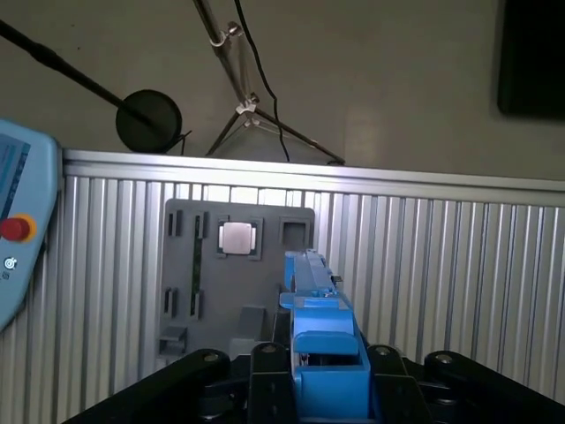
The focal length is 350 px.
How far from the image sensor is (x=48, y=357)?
47.5 cm

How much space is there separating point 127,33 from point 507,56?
1.403m

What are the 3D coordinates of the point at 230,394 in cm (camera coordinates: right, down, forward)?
(-1.6, 5.5, 10.8)

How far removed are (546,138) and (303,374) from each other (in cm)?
158.6

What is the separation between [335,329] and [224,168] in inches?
15.72

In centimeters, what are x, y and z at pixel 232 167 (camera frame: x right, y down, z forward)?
(-6.9, -7.0, 49.2)

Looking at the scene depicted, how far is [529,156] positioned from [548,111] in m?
0.165

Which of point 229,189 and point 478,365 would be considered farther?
point 229,189

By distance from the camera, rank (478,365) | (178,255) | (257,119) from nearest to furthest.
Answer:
(478,365) < (178,255) < (257,119)

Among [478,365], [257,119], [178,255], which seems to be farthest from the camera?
[257,119]

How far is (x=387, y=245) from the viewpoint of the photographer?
501mm

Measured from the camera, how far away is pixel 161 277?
0.484 m

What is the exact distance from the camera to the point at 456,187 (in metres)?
0.494

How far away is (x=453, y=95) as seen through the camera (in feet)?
4.267

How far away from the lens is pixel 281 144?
49.25 inches

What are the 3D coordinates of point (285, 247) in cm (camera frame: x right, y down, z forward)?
(0.5, 4.2, 47.6)

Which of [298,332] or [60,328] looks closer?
[298,332]

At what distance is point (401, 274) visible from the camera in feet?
1.631

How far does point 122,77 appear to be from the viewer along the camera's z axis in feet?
4.204

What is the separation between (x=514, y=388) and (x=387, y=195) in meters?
0.425

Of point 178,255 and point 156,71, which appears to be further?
point 156,71

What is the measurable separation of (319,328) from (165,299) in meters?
0.388

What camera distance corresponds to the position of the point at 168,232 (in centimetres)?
45.8
